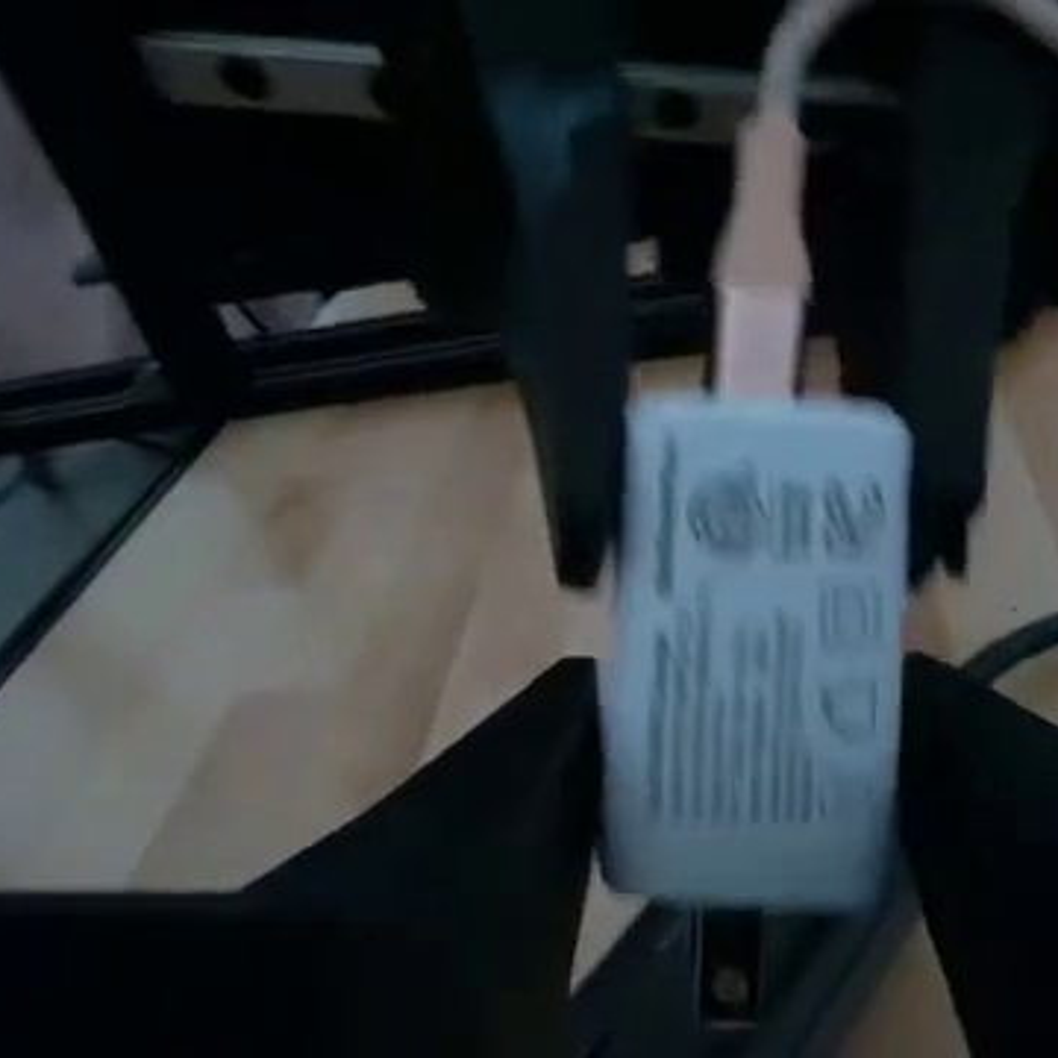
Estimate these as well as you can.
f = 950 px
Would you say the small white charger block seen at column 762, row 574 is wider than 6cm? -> no
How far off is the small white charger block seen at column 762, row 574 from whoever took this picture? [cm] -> Around 8.6cm.
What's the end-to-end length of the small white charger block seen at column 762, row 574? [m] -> It's about 0.046m long.
